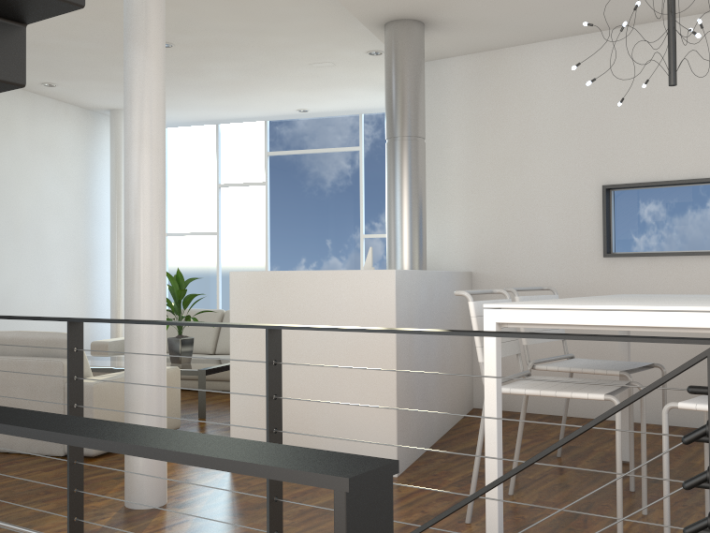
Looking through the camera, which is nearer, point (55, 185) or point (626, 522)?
point (626, 522)

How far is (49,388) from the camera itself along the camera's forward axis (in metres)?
3.82

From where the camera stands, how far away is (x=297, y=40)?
18.2ft

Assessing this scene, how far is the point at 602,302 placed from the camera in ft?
8.53

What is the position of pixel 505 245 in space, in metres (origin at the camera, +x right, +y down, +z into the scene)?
(0.91, -0.12, 5.03)

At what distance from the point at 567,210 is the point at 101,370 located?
2.97 metres

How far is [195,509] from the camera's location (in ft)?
9.62

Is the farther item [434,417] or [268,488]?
[434,417]

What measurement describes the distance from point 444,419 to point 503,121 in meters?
1.88

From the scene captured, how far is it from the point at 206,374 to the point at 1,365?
1270 millimetres

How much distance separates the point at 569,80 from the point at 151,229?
287 cm

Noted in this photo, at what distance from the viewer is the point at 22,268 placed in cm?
690

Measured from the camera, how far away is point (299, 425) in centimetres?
351

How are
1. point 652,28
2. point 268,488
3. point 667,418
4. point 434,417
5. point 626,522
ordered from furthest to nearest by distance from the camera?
point 652,28 → point 434,417 → point 626,522 → point 667,418 → point 268,488

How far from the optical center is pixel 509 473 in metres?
1.37

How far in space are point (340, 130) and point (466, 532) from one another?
597 cm

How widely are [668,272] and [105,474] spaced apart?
305 cm

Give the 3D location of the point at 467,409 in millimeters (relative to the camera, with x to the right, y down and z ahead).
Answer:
(666, 849, 4930)

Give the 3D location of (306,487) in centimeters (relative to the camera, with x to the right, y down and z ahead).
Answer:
(-19, 86, 322)

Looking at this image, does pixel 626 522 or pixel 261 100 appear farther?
pixel 261 100

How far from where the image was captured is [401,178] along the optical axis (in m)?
4.45

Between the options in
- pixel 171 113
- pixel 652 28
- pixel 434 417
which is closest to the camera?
pixel 434 417

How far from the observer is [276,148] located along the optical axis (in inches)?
330
